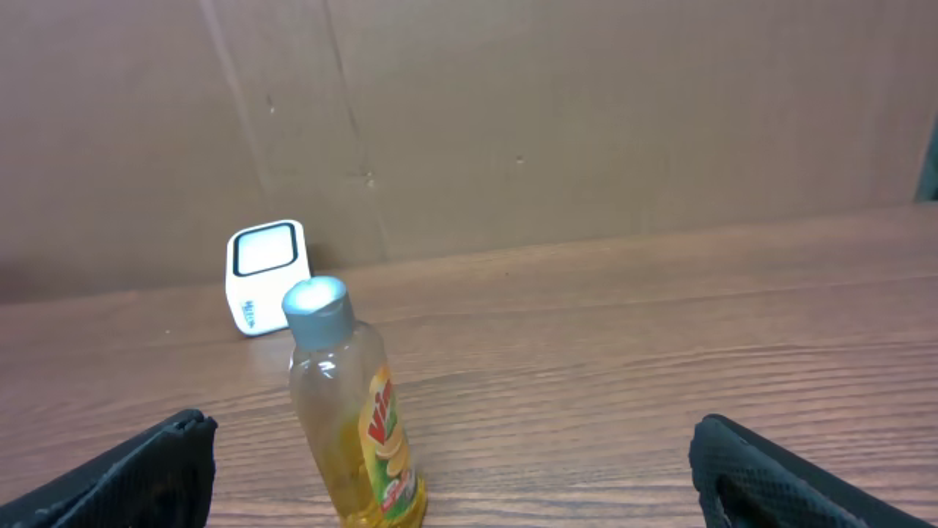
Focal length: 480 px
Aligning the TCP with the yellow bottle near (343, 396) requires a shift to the left.
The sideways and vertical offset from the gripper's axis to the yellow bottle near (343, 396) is 5.9 centimeters to the left and 8.4 centimeters down.
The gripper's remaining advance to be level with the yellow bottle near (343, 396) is 11.0 centimeters.
